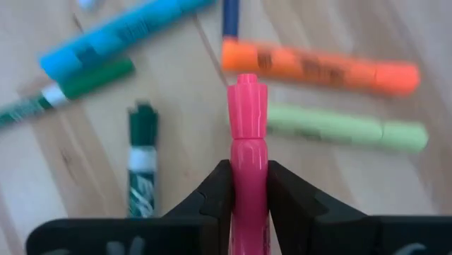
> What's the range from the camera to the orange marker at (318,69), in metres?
The orange marker at (318,69) sits about 0.137 m away.
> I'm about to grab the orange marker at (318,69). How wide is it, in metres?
0.020 m wide.
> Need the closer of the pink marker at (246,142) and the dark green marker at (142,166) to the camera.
the pink marker
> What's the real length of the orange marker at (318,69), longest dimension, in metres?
0.120 m.
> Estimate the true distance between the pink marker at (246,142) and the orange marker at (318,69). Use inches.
Roughly 2.9 in in a straight line.
